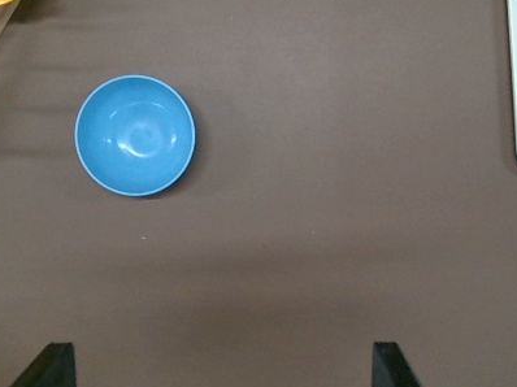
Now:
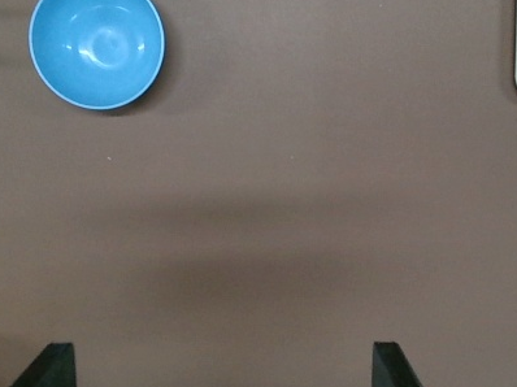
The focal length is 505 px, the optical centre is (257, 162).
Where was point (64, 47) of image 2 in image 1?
[104, 141]
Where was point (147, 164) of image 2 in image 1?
[179, 242]
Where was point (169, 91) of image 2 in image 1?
[199, 175]
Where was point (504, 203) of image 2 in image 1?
[516, 269]
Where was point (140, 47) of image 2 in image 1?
[173, 138]
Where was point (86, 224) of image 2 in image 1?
[123, 300]
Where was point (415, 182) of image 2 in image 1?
[429, 252]
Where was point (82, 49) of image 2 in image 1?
[120, 142]
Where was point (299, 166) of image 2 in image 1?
[320, 241]
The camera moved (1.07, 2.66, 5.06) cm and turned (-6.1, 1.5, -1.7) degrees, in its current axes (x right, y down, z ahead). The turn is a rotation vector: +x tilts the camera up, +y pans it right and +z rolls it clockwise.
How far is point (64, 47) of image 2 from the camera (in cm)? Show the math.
Match in image 1: (104, 141)
Lens distortion: small
Without the rotation = (104, 141) rotated by (6.1, -1.5, 1.7) degrees = (89, 81)
Disparity in y = 81 - 47 = 34 px
Pixels from centre = 81 - 162 = -81 px
Depth = (focal length * move down - pixels from centre * move ahead) / disparity = (505 * 2.66 - (-81) * 5.06) / 34 = (1343.3 - (-409.86)) / 34 = 1753.16 / 34 = 51.6 cm
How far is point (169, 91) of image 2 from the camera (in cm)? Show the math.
Match in image 1: (199, 175)
Lens distortion: small
Without the rotation = (199, 175) rotated by (6.1, -1.5, 1.7) degrees = (186, 119)
Disparity in y = 119 - 91 = 28 px
Pixels from centre = 119 - 162 = -43 px
Depth = (focal length * move down - pixels from centre * move ahead) / disparity = (505 * 2.66 - (-43) * 5.06) / 28 = (1343.3 - (-217.58)) / 28 = 1560.88 / 28 = 55.7 cm
